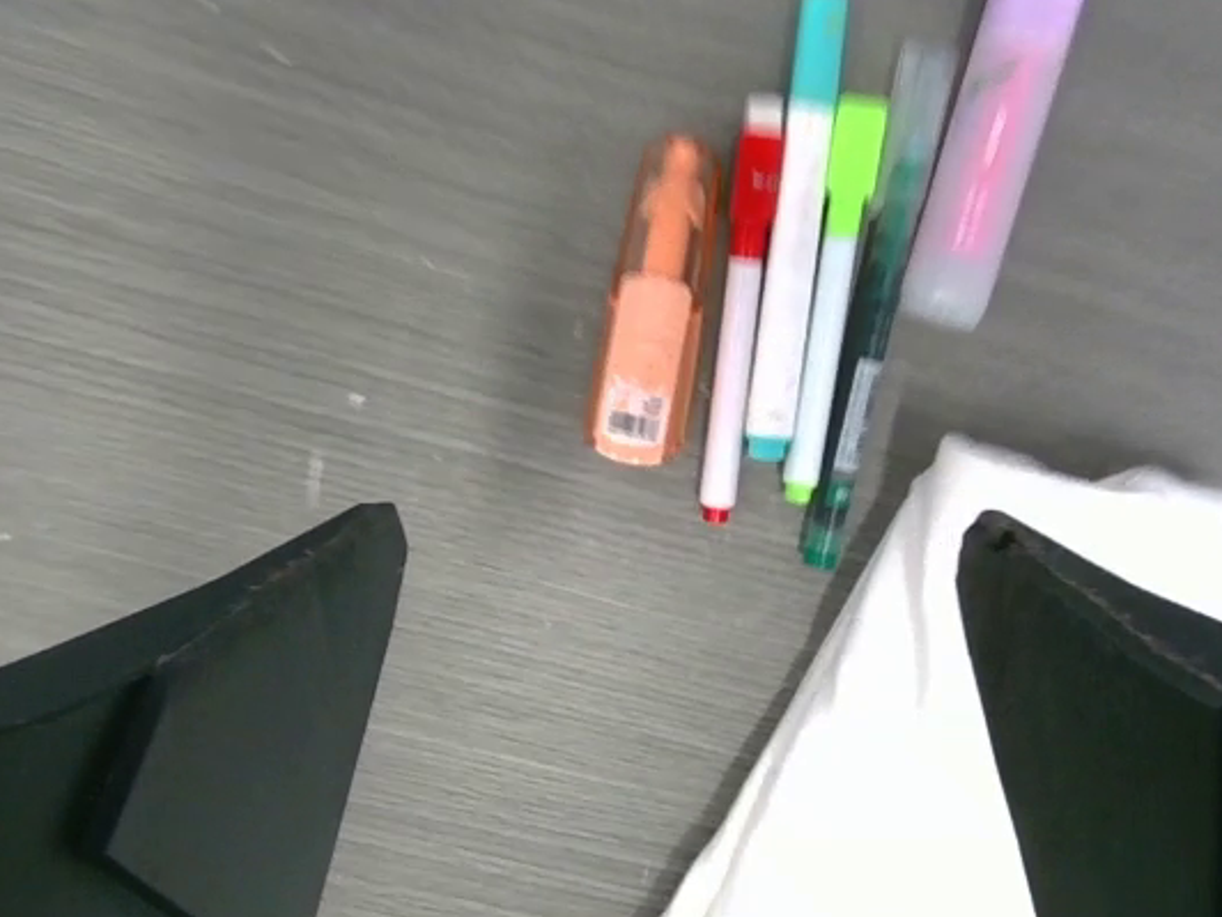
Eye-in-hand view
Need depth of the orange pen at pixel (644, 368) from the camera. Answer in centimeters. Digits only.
25.8
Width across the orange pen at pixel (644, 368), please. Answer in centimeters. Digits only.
2.3
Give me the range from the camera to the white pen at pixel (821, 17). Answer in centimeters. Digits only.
25.2
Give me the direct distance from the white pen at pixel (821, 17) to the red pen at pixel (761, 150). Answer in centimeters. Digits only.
3.7
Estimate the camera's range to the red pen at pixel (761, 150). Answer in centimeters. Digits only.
25.4
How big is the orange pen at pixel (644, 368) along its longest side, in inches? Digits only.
3.4
